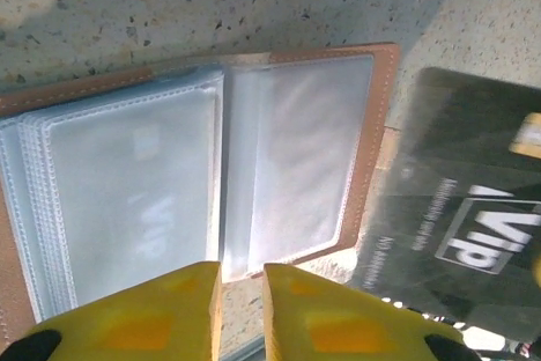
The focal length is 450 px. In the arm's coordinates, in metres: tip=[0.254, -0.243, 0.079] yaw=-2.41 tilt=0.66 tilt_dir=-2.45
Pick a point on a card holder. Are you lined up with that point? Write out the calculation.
Card holder: pixel (132, 179)
Where the gripper would land if lowered straight down: (128, 167)
Gap right in the picture ≈ 0.001 m
Gap up in the picture ≈ -0.005 m
Picture right, in the arm's axes = (cos(yaw), sin(yaw)) = (cos(-2.41), sin(-2.41)) = (-0.744, -0.668)
Picture up, in the arm's axes = (-sin(yaw), cos(yaw)) = (0.668, -0.744)
Move = gap right * picture right + gap up * picture up = 0.001 * (-0.744, -0.668) + (-0.005) * (0.668, -0.744) = (-0.004, 0.003) m
Target = tip + move = (0.254, -0.243) + (-0.004, 0.003) = (0.250, -0.240) m
Length of the move = sqrt((-0.004)^2 + 0.003^2) = 0.005 m
Lined up (within 0.02 m)? 0.005 < 0.02, so yes
